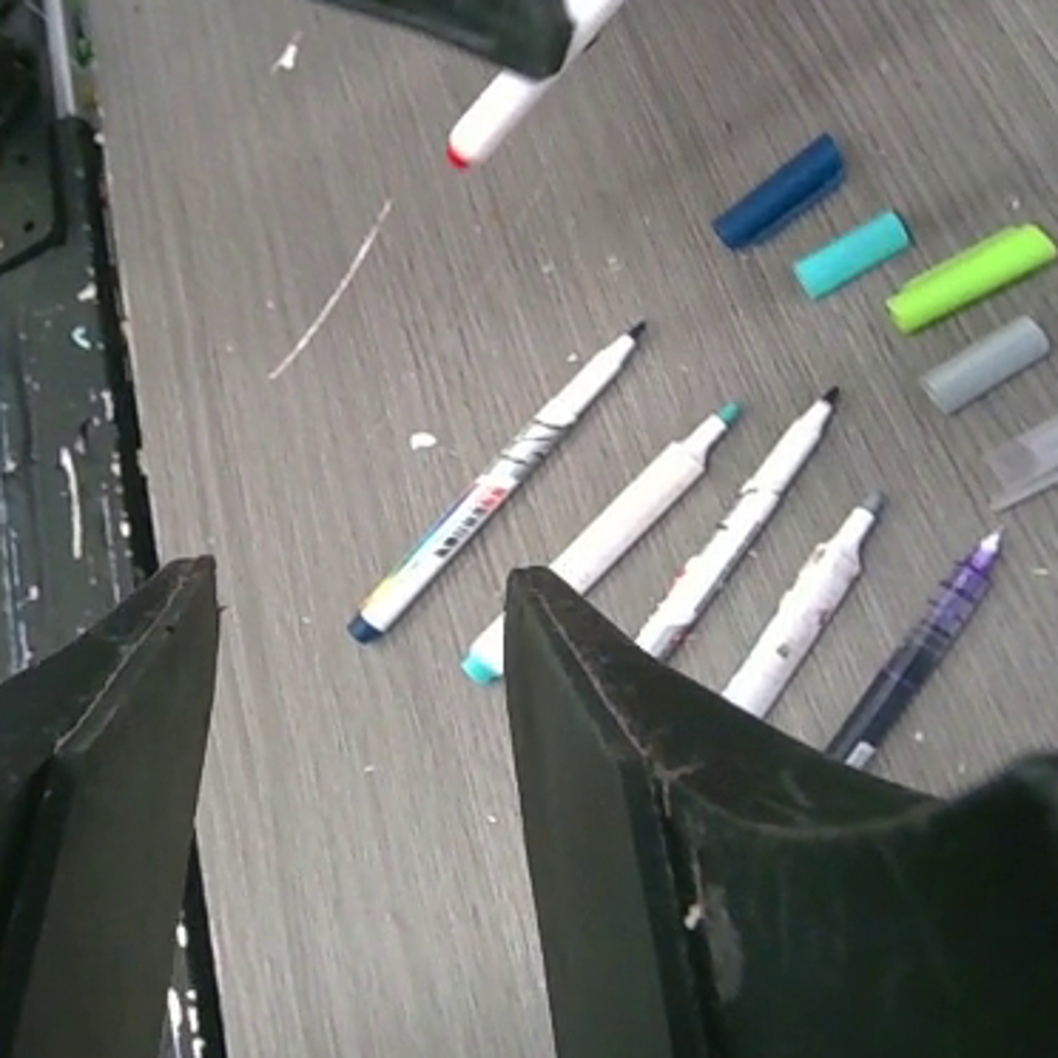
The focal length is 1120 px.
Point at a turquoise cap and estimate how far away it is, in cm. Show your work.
Position in the image: (823, 271)
Edges: (802, 283), (903, 225)
Span in pixels = √((903 − 802)² + (283 − 225)²) = 116 px
Actual span ≈ 3.1 cm
Distance = focal length × actual span ÷ span in pixels = 1120 × 3.1 ÷ 116 = 29.9 cm
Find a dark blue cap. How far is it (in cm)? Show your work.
Position in the image: (809, 177)
Edges: (726, 243), (839, 153)
Span in pixels = √((839 − 726)² + (243 − 153)²) = 144 px
Actual span ≈ 4.0 cm
Distance = focal length × actual span ÷ span in pixels = 1120 × 4.0 ÷ 144 = 31.1 cm
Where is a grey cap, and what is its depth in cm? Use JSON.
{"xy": [1019, 342], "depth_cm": 28.7}
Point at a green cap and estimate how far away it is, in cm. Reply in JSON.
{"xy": [1011, 254], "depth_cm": 29.3}
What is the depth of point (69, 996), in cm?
8.0
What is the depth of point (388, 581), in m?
0.36
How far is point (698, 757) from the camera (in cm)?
8.1
